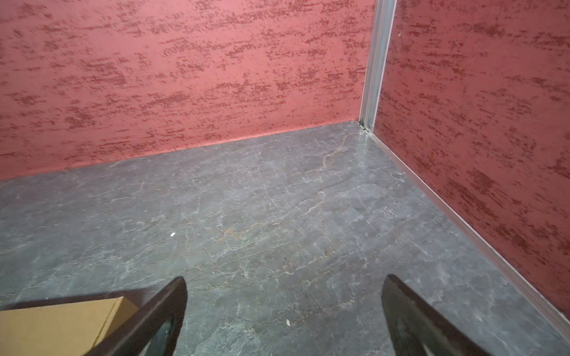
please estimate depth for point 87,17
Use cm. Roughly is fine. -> 40 cm
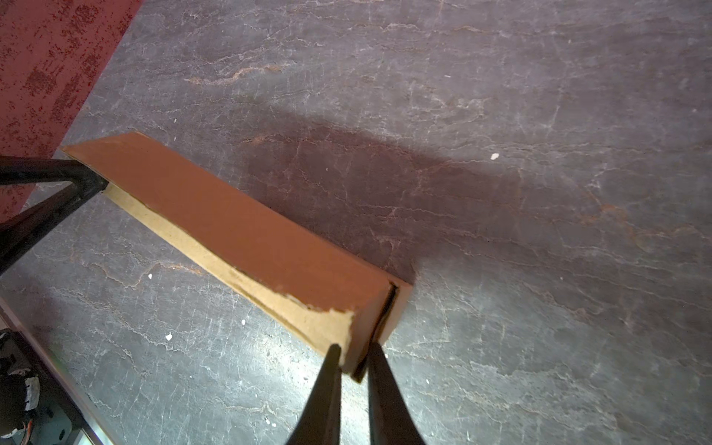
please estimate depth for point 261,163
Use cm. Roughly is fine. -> 31 cm
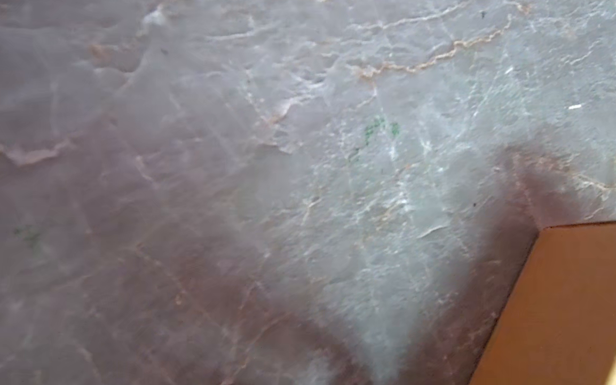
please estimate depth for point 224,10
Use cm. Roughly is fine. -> 11 cm
